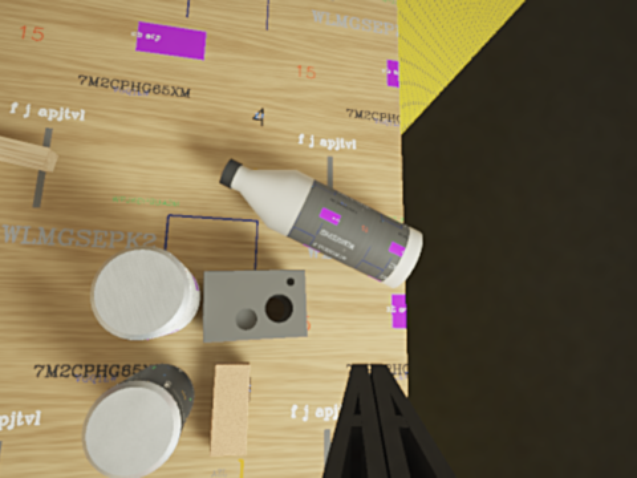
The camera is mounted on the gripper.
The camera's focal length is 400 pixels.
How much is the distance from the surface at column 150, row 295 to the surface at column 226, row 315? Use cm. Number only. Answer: 7.4
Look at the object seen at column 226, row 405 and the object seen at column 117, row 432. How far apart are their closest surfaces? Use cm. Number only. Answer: 1.9
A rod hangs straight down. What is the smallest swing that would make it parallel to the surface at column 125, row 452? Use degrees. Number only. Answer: 90
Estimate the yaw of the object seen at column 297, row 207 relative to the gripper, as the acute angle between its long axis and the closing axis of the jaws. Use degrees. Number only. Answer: 24
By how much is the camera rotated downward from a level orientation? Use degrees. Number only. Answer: 73
